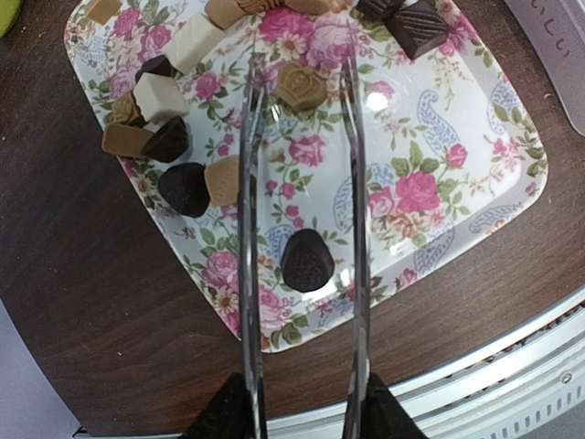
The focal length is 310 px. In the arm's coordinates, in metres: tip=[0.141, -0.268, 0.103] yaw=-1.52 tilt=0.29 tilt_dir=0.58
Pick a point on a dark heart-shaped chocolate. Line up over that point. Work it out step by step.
Dark heart-shaped chocolate: pixel (307, 262)
Where the gripper would land: (325, 290)
Offset right in the picture ≈ -0.010 m
Offset up in the picture ≈ 0.022 m
Picture right, in the arm's axes = (cos(yaw), sin(yaw)) = (cos(-1.52), sin(-1.52)) = (0.051, -0.999)
Picture up, in the arm's axes = (-sin(yaw), cos(yaw)) = (0.999, 0.051)
Move = offset right · picture right + offset up · picture up = -0.010 · (0.051, -0.999) + 0.022 · (0.999, 0.051) = (0.021, 0.011) m
Target = tip + move = (0.141, -0.268) + (0.021, 0.011) = (0.162, -0.257) m
Length of the move = √(0.021² + 0.011²) = 0.024 m
Lined up already (within 0.02 m)? 0.024 ≥ 0.02, so no
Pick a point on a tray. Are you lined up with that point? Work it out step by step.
Tray: pixel (458, 165)
Where the gripper would land: (325, 290)
Offset right in the picture ≈ 0.072 m
Offset up in the picture ≈ 0.076 m
Picture right, in the arm's axes = (cos(yaw), sin(yaw)) = (cos(-1.52), sin(-1.52)) = (0.051, -0.999)
Picture up, in the arm's axes = (-sin(yaw), cos(yaw)) = (0.999, 0.051)
Move = offset right · picture right + offset up · picture up = 0.072 · (0.051, -0.999) + 0.076 · (0.999, 0.051) = (0.080, -0.068) m
Target = tip + move = (0.141, -0.268) + (0.080, -0.068) = (0.221, -0.336) m
Length of the move = √(0.080² + (-0.068)²) = 0.105 m
Lined up (within 0.02 m)? 0.105 ≥ 0.02, so no
